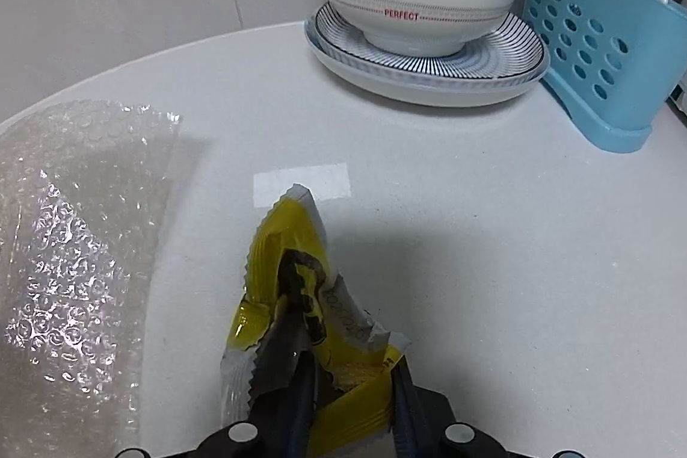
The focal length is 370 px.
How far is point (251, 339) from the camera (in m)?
0.099
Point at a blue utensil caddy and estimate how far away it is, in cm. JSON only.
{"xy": [621, 50], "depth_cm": 16.9}
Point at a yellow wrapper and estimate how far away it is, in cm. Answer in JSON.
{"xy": [290, 267], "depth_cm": 9.5}
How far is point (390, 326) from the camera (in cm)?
17.4
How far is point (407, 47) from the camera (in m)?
0.230
